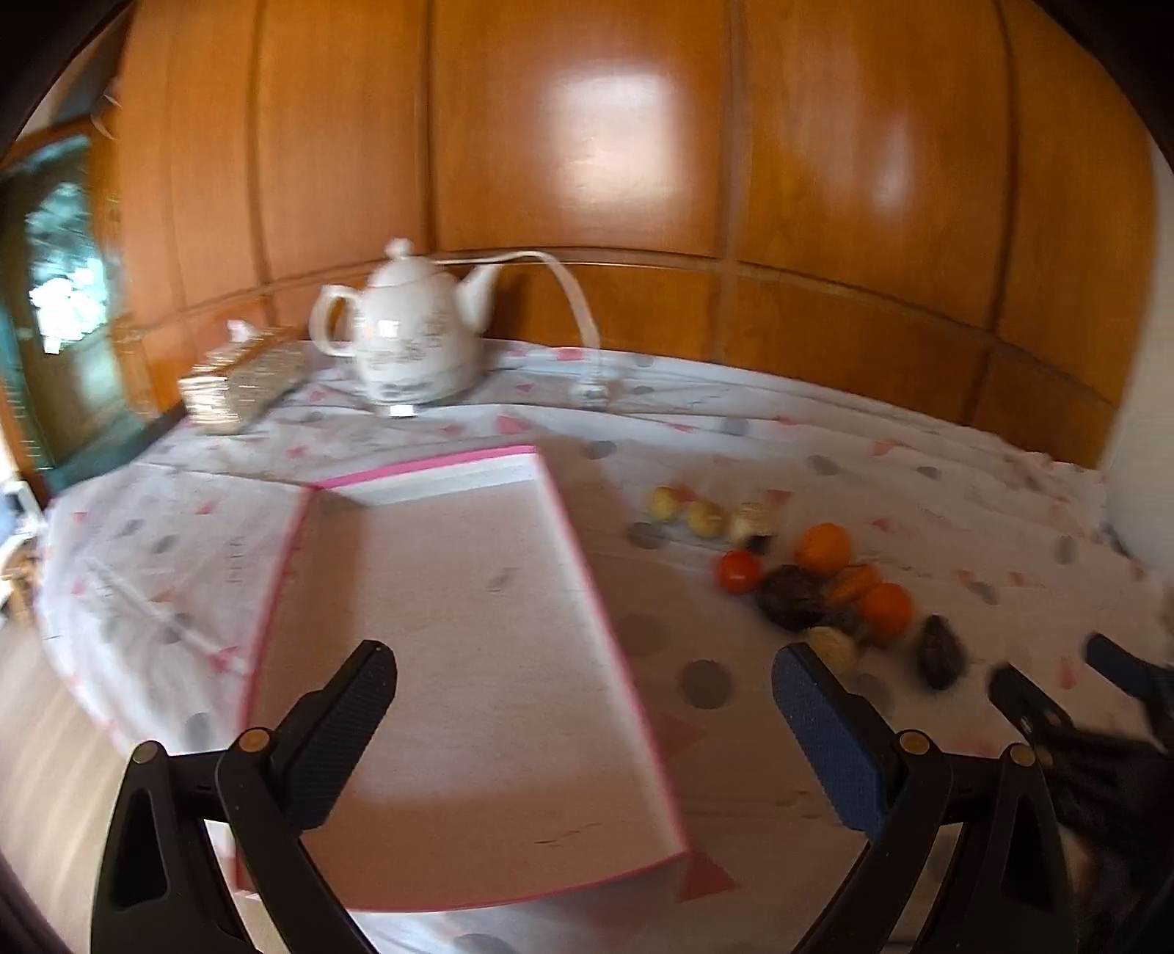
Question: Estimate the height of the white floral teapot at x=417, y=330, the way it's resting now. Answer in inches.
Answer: 6.0 inches

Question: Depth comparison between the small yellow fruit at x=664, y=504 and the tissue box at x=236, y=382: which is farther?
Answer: the tissue box

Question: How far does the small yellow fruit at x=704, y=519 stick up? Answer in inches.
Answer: 0.7 inches

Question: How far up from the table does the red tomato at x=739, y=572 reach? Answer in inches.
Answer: 0.7 inches

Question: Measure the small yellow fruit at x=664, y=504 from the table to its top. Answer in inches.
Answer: 0.7 inches

